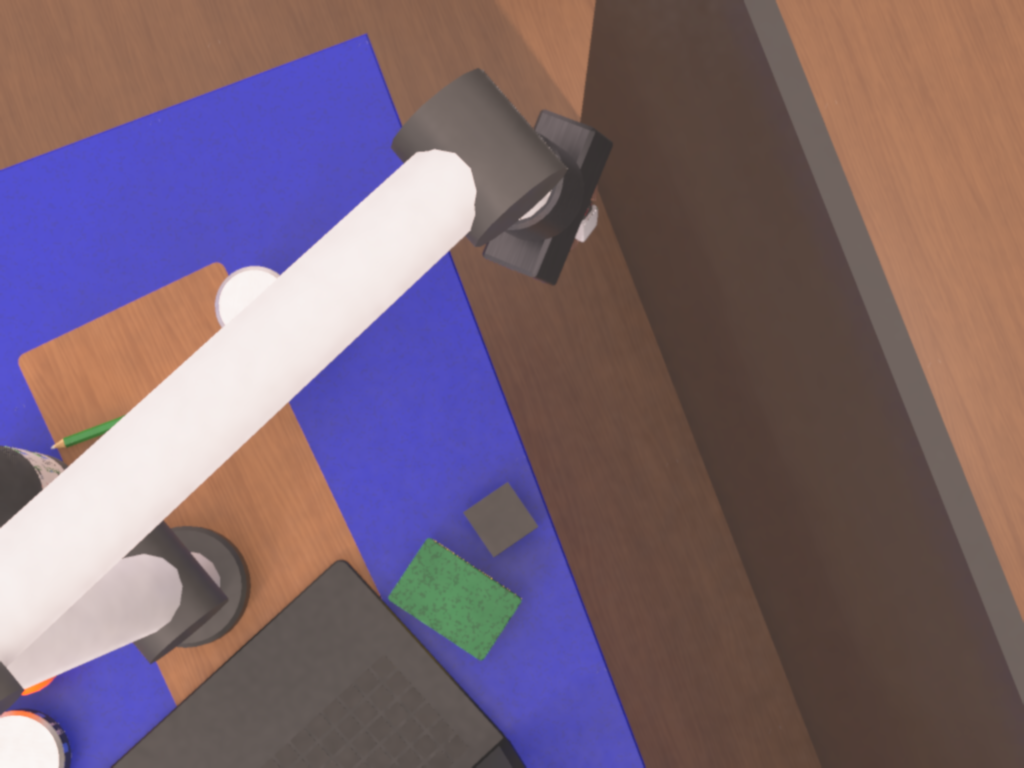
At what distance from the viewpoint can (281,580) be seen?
178.7 centimetres

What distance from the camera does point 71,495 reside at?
1.169 m

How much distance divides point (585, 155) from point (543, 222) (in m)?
0.076

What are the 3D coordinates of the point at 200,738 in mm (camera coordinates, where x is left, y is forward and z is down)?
(273, 1764, 311)

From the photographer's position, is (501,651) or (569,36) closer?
(501,651)

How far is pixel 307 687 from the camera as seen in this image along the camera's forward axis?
176.7 centimetres

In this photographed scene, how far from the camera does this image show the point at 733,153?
1603mm

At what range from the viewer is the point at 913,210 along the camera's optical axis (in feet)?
8.967

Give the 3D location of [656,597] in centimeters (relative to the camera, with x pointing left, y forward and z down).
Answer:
(-19.3, 269.1, 28.6)

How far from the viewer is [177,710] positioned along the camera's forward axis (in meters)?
1.766

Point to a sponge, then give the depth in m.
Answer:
(455, 598), 1.749 m

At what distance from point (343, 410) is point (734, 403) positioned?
0.533 metres

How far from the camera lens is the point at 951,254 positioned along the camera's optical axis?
2728 millimetres

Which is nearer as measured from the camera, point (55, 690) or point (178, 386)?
point (178, 386)

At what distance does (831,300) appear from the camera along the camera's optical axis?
1435 mm

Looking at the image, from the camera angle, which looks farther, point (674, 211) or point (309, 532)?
point (674, 211)

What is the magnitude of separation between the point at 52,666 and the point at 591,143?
20.72 inches

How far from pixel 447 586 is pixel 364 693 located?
122mm
